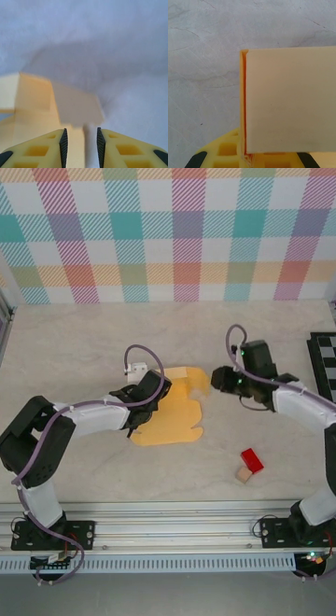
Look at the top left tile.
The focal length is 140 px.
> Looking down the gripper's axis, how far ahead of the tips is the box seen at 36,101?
Roughly 2.5 inches.
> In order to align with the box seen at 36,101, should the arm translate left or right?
Confirmed: left.
